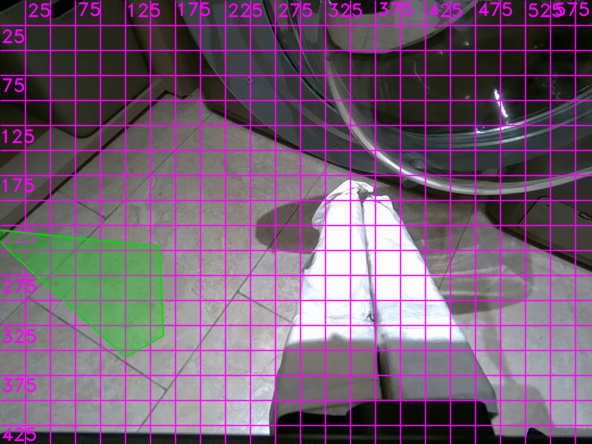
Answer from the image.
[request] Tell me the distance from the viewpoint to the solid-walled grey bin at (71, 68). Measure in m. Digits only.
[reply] 0.826
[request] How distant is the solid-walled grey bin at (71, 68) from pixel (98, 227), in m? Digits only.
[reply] 0.320
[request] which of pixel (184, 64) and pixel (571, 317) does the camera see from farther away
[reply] pixel (184, 64)
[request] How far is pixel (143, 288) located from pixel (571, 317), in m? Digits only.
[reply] 0.821
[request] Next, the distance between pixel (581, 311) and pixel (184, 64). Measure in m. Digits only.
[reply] 1.013
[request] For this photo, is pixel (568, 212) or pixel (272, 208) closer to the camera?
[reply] pixel (568, 212)
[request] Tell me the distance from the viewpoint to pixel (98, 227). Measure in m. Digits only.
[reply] 0.871
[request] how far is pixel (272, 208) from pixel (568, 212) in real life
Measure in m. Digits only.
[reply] 0.575
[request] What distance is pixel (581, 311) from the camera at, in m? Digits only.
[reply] 0.728
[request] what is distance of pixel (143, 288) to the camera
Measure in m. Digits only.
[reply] 0.791
